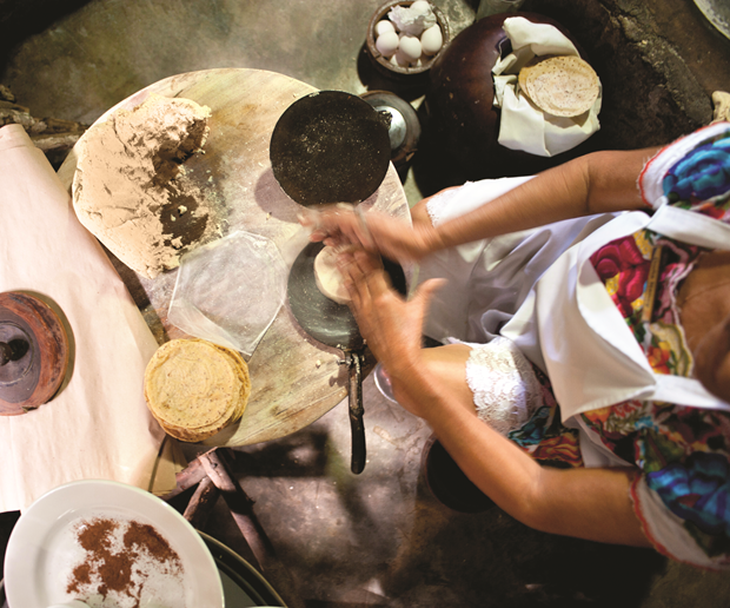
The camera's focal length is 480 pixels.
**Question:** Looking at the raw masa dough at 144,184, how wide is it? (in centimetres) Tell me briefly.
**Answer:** I'd estimate 17.8 centimetres.

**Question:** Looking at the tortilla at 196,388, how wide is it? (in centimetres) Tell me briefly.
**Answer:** I'd estimate 13.7 centimetres.

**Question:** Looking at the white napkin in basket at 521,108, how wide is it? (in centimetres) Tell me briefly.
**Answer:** I'd estimate 24.5 centimetres.

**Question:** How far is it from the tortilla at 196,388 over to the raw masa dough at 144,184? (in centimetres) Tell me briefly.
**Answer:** The distance is about 30.1 centimetres.

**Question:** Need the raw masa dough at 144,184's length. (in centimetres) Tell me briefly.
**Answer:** It's about 25.1 centimetres long.

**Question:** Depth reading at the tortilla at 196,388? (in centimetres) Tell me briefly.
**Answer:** 62.4 centimetres.

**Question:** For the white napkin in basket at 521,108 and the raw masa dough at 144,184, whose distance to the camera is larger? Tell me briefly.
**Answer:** Looks like the white napkin in basket.

